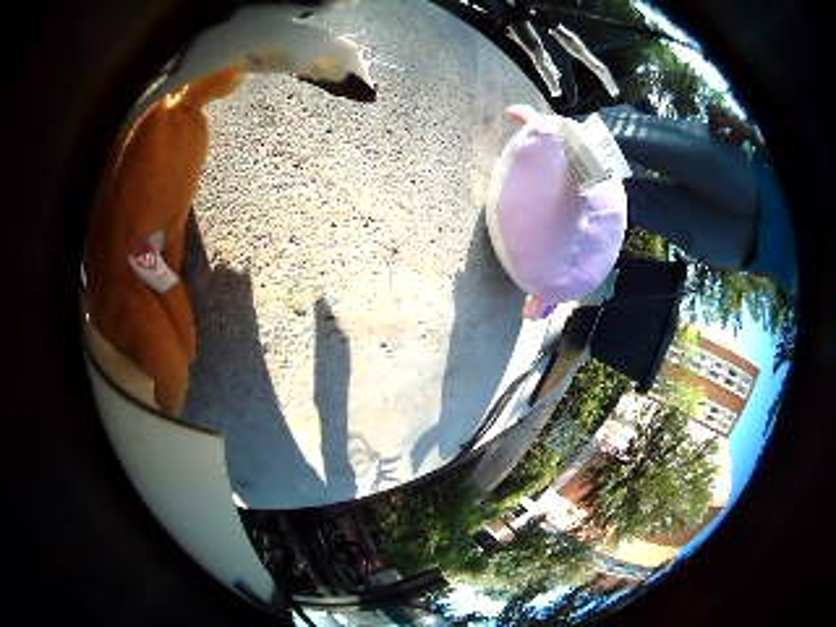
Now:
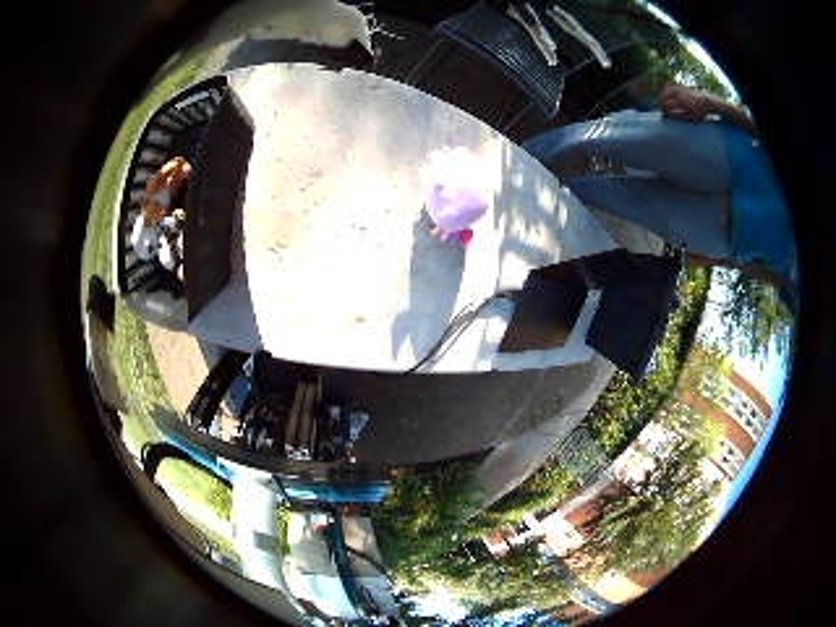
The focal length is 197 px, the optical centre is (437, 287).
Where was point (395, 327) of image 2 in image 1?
[417, 447]
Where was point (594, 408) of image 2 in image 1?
[569, 391]
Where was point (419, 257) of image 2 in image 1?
[460, 343]
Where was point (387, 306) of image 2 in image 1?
[405, 433]
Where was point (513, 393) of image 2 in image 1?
hidden
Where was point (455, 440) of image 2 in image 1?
hidden
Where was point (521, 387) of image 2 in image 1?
hidden
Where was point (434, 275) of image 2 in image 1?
[480, 362]
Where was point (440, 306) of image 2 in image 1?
[481, 397]
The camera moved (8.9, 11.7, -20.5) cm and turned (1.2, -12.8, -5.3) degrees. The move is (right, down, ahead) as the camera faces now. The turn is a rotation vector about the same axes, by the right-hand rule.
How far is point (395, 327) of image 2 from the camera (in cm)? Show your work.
In image 1: (417, 447)
Lens distortion: too large to triangulate
Depth: about 40.4 cm
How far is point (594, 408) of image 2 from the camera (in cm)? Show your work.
In image 1: (569, 391)
Lens distortion: too large to triangulate
Depth: about 285.3 cm
